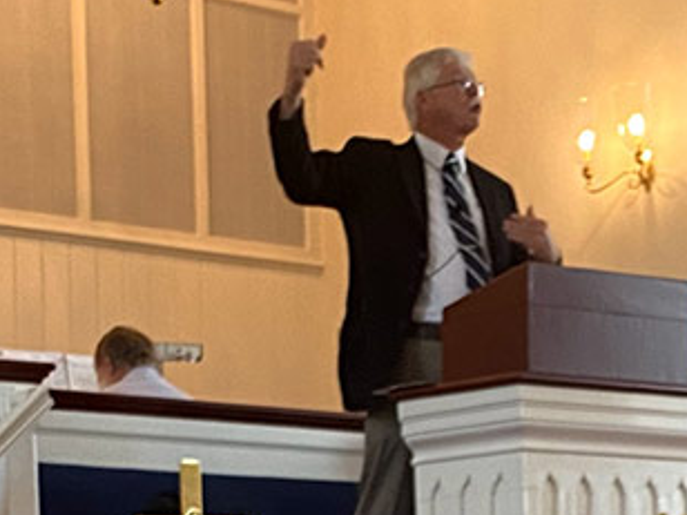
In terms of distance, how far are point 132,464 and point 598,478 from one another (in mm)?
2301

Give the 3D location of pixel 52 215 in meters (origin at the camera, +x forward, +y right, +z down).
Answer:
(11.63, -1.34, -0.20)

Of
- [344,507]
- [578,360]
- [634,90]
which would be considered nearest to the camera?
[578,360]

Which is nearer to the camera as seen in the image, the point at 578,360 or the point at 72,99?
the point at 578,360

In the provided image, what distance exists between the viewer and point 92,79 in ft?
39.0

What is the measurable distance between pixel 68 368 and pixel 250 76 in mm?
2601

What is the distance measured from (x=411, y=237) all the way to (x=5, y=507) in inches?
55.0

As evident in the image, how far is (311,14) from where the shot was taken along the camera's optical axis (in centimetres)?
1279

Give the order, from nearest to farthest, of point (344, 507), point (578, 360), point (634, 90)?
point (578, 360)
point (344, 507)
point (634, 90)

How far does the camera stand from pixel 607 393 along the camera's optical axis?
6169 mm

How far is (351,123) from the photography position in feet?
41.2

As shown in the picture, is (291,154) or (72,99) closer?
(291,154)

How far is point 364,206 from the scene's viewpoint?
7.18 metres

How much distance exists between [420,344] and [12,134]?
4926 millimetres

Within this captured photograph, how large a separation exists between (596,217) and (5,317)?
2.72 m

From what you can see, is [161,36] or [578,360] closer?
[578,360]

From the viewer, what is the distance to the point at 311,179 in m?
7.14

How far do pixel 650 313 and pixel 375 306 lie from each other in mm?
914

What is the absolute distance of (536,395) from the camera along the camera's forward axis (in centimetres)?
601

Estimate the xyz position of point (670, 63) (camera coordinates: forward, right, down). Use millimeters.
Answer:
(10717, 1399, -831)

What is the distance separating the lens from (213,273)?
39.9ft

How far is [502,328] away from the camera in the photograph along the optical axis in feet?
20.4

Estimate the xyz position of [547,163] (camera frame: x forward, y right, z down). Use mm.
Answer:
(11297, 920, -422)
